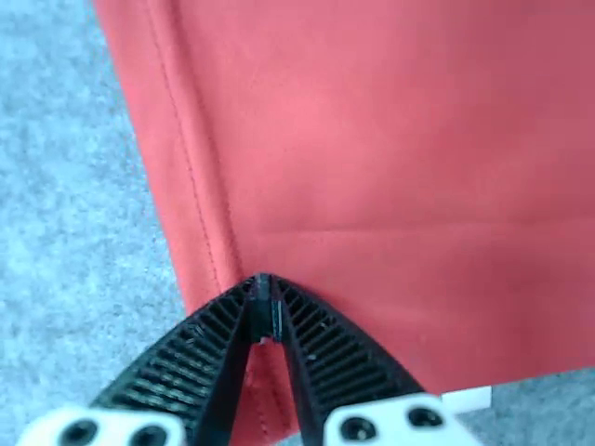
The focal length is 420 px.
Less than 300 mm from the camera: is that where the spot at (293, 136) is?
Yes.
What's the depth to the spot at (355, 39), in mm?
113
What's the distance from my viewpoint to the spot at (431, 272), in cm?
12.2
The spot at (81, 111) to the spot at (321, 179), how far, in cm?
7.0
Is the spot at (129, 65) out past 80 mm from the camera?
Yes.
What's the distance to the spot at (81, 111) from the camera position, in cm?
11.9
